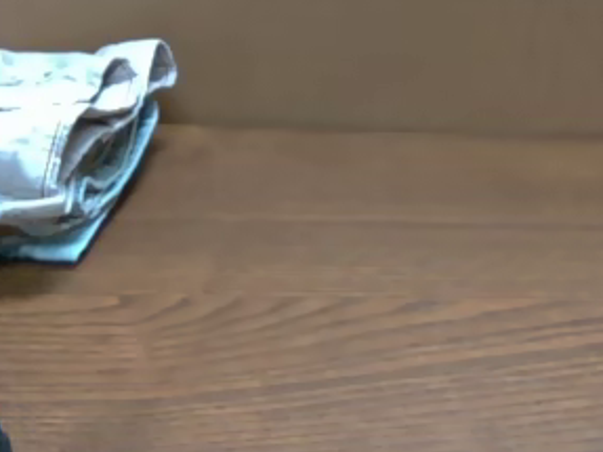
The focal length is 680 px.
(1) Which is nearer in depth, the surface at (x=108, y=135) or the surface at (x=30, y=156)?
Solution: The surface at (x=30, y=156).
(2) Which is nearer in depth, the surface at (x=183, y=62) or the surface at (x=194, y=383)?
Solution: The surface at (x=194, y=383).
(3) Which is nearer in depth, the surface at (x=591, y=280) or the surface at (x=513, y=104)?
Solution: The surface at (x=591, y=280).
(4) How far apart are the surface at (x=30, y=156) and the surface at (x=183, y=62) in real space, point to point?
Solution: Around 25.6 centimetres.
(5) For this image, determine the depth of the surface at (x=141, y=326).
Solution: Around 38.2 centimetres.
(6) Tell me the distance between the surface at (x=194, y=383) and the surface at (x=513, y=104).
Solution: Around 41.3 centimetres.
(7) How far is the surface at (x=141, y=326) away from the surface at (x=108, y=135)?
Solution: Around 12.6 centimetres.
